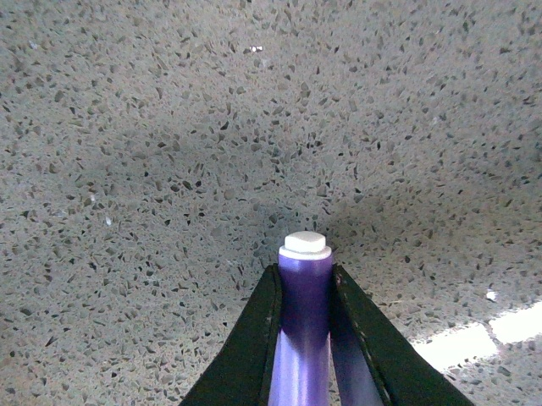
How far is pixel (418, 66) from me, looking through this camera? Use a full sentence.
Answer: The camera sees pixel (418, 66) at a depth of 10.1 centimeters.
For the log: distance between pixel (533, 291) and pixel (92, 347)? Use a full sentence.
Answer: The straight-line distance between pixel (533, 291) and pixel (92, 347) is 14.2 centimeters.
depth from camera for pixel (92, 347)
Use a full sentence.
Answer: From the lens, pixel (92, 347) is about 10.6 centimeters away.
Find the depth of pixel (456, 65). Use a full sentence.
Answer: Looking through the camera, pixel (456, 65) is about 10.1 centimeters away.
